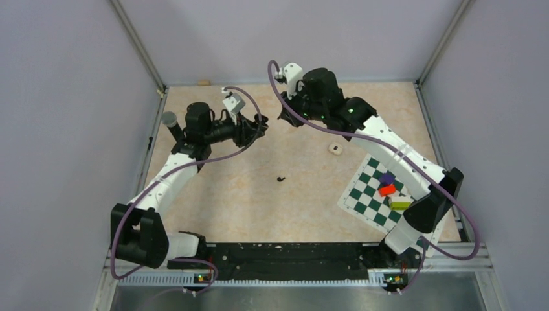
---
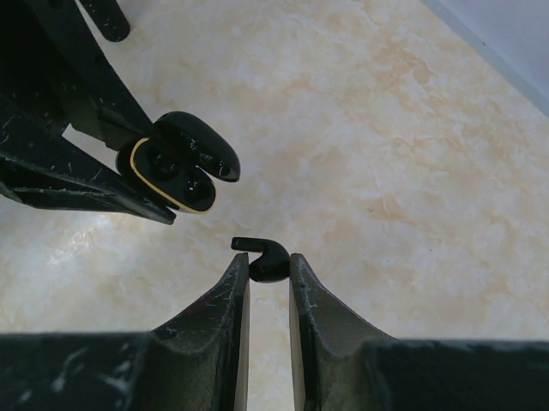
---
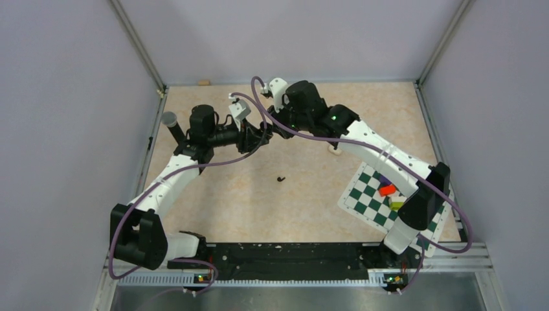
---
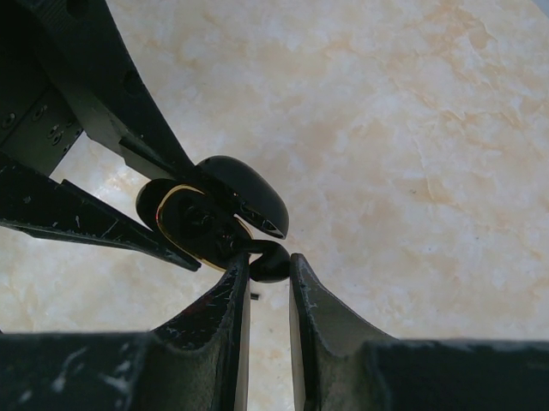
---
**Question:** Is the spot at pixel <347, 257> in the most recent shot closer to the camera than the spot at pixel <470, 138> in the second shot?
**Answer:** yes

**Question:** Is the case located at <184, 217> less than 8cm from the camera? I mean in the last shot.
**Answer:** no

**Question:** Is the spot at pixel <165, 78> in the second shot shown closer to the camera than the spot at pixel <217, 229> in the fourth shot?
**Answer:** no

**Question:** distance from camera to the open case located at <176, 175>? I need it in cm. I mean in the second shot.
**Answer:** about 19cm

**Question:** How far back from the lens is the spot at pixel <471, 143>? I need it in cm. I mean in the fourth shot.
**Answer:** about 41cm

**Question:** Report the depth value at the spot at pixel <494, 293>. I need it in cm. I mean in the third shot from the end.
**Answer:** about 43cm

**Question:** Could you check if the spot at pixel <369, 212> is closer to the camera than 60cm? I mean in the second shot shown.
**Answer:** yes

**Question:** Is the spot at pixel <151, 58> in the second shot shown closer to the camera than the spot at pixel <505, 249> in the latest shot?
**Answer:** no

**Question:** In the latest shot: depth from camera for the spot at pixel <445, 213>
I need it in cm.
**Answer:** about 40cm

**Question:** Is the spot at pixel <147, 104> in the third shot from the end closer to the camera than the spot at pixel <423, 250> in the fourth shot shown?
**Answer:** no

